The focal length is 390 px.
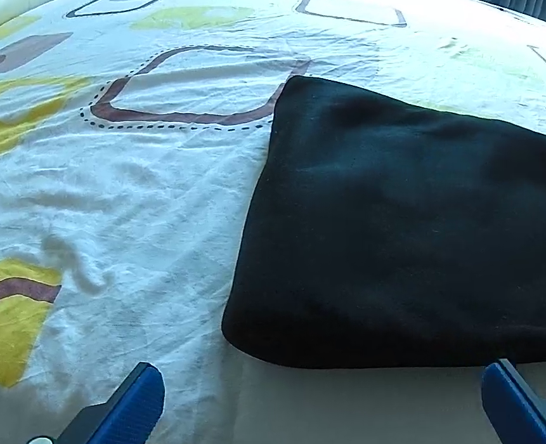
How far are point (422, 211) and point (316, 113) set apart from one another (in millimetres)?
107

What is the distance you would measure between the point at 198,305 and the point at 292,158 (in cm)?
9.9

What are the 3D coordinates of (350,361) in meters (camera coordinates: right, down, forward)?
(0.033, 0.061, 0.160)

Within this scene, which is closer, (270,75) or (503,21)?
(270,75)

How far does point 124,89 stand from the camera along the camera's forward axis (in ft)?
1.271

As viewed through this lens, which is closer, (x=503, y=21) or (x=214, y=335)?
(x=214, y=335)

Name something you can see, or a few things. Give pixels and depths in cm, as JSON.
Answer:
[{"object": "bed sheet", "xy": [69, 198], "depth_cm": 25.6}, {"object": "black pants", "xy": [450, 238], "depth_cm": 18.5}]

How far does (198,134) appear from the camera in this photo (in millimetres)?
315

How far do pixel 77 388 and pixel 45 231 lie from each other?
0.119m

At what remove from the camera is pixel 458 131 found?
25.2 cm

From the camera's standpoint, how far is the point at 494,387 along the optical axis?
0.290 feet

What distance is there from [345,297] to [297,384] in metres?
0.046

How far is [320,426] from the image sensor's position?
5.93 inches

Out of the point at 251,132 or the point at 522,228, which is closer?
the point at 522,228

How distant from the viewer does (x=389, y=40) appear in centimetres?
55.7

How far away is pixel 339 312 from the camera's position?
15.6 centimetres

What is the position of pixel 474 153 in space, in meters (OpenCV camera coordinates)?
(0.133, -0.048, 0.236)

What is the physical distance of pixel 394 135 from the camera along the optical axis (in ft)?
0.817
